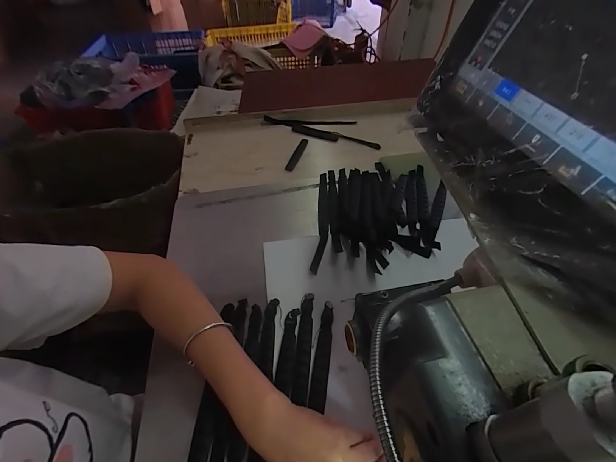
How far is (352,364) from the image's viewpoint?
351 millimetres

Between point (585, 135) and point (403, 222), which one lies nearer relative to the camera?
point (585, 135)

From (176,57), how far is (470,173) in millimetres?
2055

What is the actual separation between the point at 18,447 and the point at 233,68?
1.705 meters

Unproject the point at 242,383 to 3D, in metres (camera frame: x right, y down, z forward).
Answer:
(-0.060, 0.140, 0.275)

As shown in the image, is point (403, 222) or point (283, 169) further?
point (283, 169)

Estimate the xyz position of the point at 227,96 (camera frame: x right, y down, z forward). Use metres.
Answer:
(-0.346, -0.579, 1.293)

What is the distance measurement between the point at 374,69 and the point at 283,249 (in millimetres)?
1002

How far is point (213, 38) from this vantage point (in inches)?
78.72

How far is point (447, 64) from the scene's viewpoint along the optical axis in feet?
0.774

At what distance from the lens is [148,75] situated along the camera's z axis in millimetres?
1074

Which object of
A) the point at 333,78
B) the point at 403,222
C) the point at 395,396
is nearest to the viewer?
the point at 395,396

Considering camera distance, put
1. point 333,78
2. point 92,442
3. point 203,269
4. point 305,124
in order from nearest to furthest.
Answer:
point 92,442
point 203,269
point 305,124
point 333,78

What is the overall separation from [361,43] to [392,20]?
33.7 centimetres

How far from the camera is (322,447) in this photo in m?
0.240

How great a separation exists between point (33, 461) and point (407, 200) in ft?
1.760

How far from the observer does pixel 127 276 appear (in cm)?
32.6

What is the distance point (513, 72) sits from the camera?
0.606ft

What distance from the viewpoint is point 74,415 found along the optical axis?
0.263 meters

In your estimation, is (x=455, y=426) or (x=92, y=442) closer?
(x=455, y=426)

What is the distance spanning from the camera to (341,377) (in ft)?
1.110

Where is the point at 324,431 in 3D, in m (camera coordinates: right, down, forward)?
(0.014, 0.165, 0.248)

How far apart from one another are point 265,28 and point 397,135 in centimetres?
201.5
